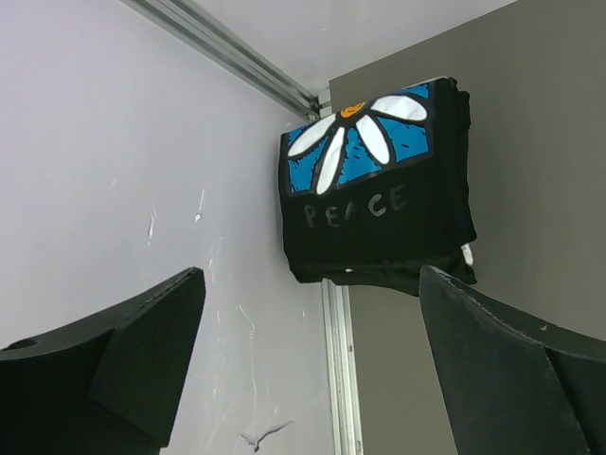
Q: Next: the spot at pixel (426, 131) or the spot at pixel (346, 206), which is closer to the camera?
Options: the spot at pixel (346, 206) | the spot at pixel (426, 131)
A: the spot at pixel (426, 131)
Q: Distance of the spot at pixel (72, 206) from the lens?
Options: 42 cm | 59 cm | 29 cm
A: 29 cm
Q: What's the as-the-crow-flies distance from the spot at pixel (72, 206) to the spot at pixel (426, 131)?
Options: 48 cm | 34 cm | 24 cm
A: 34 cm
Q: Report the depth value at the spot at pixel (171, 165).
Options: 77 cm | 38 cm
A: 38 cm
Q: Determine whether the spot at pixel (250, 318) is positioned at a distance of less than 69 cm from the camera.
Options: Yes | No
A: Yes
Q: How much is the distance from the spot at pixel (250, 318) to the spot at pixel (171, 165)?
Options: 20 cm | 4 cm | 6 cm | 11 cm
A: 20 cm
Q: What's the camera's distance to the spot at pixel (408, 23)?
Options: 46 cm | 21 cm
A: 46 cm
